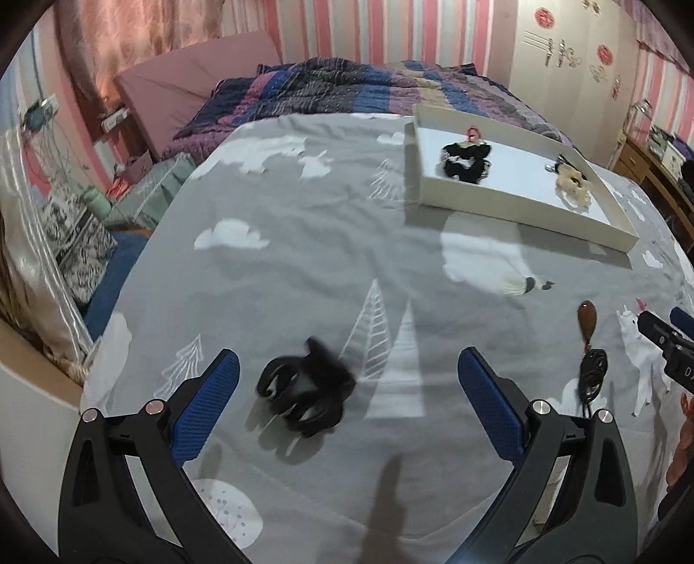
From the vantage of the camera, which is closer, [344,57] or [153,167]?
[153,167]

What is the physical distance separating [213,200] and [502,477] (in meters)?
0.365

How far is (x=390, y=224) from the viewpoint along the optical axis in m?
0.239

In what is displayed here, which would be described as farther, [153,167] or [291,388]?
[153,167]

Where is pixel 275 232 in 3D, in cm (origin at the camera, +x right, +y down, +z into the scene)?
(-6.4, -4.0, 23.3)

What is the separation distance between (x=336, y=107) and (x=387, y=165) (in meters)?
0.964

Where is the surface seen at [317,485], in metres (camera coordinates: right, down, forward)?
(-0.017, 0.119, 0.118)

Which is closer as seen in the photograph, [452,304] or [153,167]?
[452,304]

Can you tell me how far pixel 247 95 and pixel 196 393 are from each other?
1654 mm

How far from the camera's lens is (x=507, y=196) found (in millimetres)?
218

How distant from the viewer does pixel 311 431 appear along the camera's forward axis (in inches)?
5.41

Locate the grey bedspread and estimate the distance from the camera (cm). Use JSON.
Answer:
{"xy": [304, 243], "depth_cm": 22.5}

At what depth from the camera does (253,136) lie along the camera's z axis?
0.372 m

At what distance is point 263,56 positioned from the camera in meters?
1.785

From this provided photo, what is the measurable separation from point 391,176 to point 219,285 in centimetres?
21.3

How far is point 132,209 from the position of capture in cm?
80.9

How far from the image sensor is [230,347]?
170 millimetres

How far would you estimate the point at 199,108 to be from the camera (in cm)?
121.5
